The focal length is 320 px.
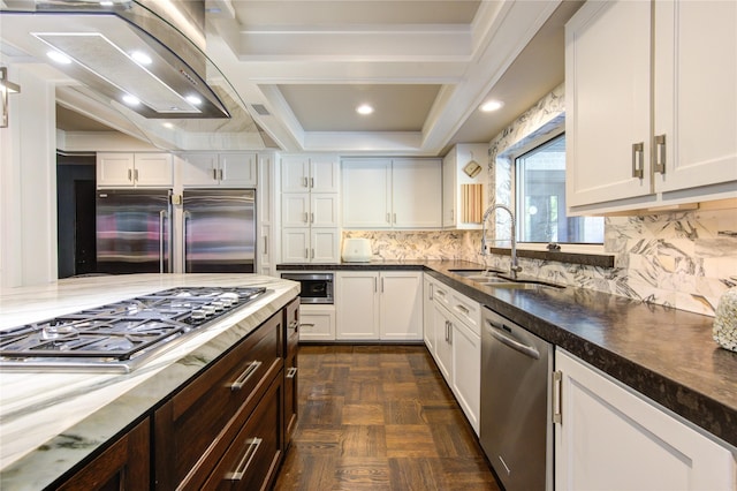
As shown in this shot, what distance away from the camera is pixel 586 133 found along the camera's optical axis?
1.37 metres

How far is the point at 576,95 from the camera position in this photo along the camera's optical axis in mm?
1436

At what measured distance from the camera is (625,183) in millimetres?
1157

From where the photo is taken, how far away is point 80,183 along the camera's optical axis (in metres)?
3.37

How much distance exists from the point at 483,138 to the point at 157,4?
2.85 m

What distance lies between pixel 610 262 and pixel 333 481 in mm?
1770

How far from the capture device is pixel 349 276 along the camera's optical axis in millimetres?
3648

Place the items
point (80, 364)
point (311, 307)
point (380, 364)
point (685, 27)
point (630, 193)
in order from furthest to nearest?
point (311, 307) > point (380, 364) > point (630, 193) > point (685, 27) > point (80, 364)

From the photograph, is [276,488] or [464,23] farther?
[464,23]

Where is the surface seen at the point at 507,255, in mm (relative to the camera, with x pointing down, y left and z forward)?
(87, -1229, 2854)

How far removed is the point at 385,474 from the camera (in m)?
1.65

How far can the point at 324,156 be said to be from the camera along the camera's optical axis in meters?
3.80

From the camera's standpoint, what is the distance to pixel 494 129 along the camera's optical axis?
2.96 meters

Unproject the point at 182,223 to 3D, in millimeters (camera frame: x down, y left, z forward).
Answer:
(-247, 2049, 3551)

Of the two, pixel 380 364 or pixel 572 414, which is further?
pixel 380 364

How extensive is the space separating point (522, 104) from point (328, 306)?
2.67m

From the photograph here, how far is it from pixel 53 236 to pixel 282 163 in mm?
2287

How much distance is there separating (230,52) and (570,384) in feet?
7.22

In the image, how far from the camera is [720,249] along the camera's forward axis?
3.70ft

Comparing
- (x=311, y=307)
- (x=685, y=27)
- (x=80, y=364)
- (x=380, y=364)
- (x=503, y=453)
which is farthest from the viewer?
(x=311, y=307)

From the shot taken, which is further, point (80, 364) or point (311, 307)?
point (311, 307)

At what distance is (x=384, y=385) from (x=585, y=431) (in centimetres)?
188

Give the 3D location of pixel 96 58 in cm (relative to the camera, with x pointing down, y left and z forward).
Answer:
(-57, 83, 98)
